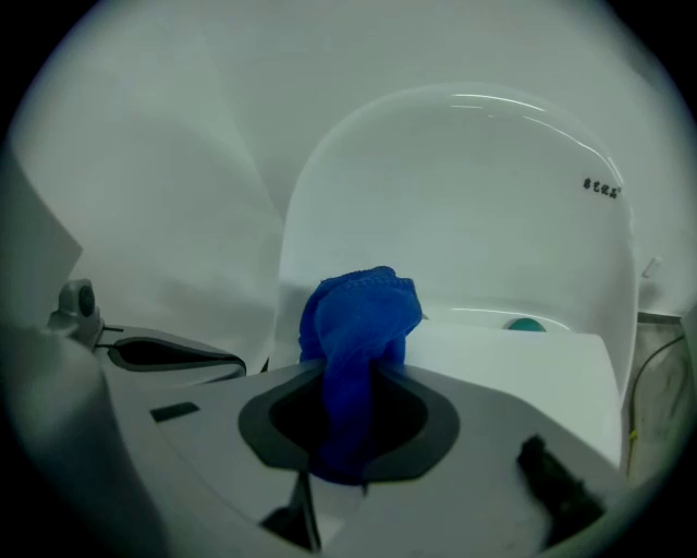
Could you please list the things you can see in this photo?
A gripper holding a blue cloth, a second gripper at the left, a white sink, a white block-like surface, a small teal object and a thin cable are in view.

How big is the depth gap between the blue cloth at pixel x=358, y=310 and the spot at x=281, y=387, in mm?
The depth gap between the spot at x=281, y=387 and the farther blue cloth at pixel x=358, y=310 is 27 millimetres.

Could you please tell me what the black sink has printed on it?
The sink is white, with dark lettering.

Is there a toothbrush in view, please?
No, I don't see a toothbrush in view.

